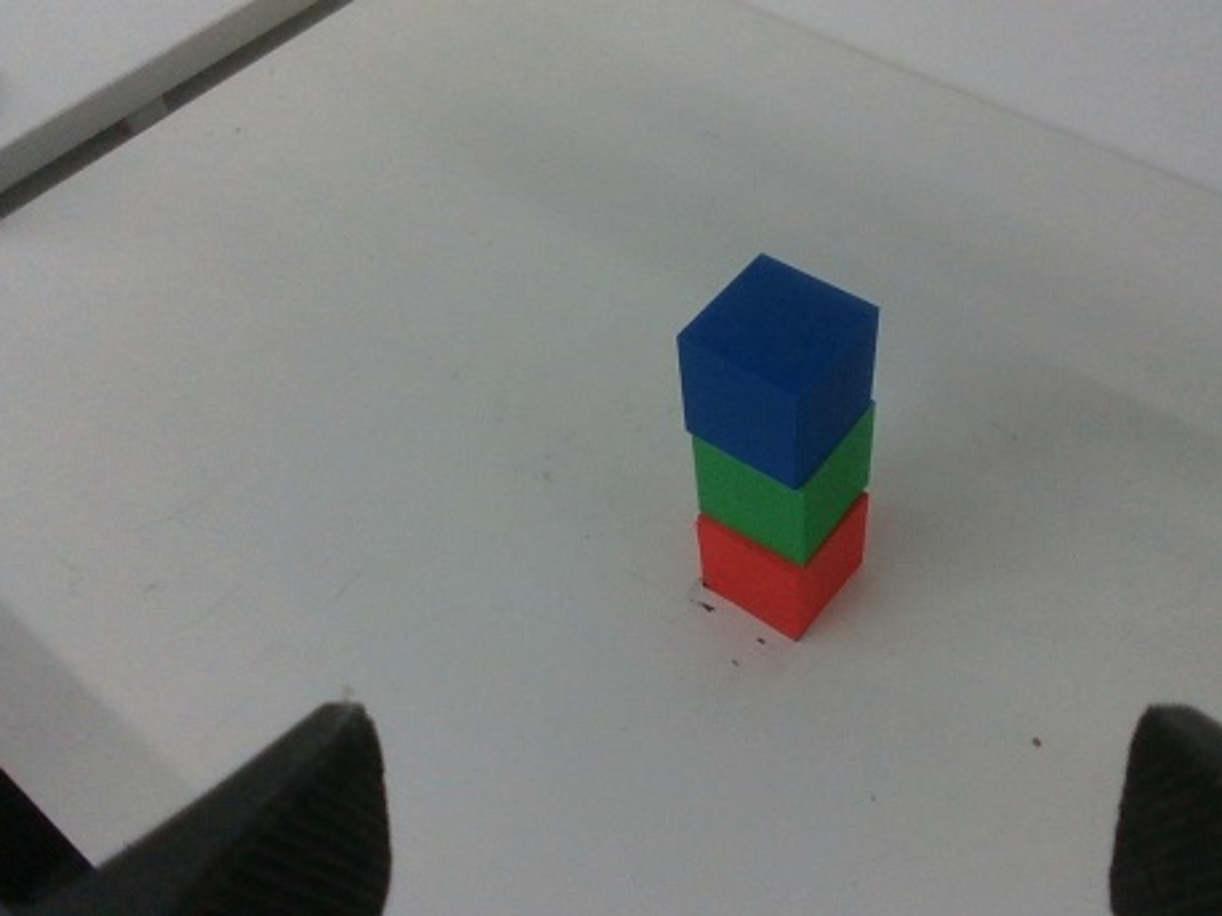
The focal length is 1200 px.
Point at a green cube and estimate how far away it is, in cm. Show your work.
Pixel: (786, 517)
Opposite edges: (702, 508), (867, 479)
Span in the image = √((867 - 702)² + (508 - 479)²) = 168 px
Actual span ≈ 6.4 cm
Distance = focal length · actual span / span in the image = 1200 · 6.4 / 168 = 45.7 cm
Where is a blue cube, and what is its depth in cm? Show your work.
Pixel: (776, 347)
Opposite edges: (690, 325), (864, 412)
Span in the image = √((864 - 690)² + (412 - 325)²) = 195 px
Actual span ≈ 7.0 cm
Distance = focal length · actual span / span in the image = 1200 · 7.0 / 195 = 43.1 cm
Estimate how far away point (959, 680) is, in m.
0.483
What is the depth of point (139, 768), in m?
0.480
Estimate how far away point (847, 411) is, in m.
0.416
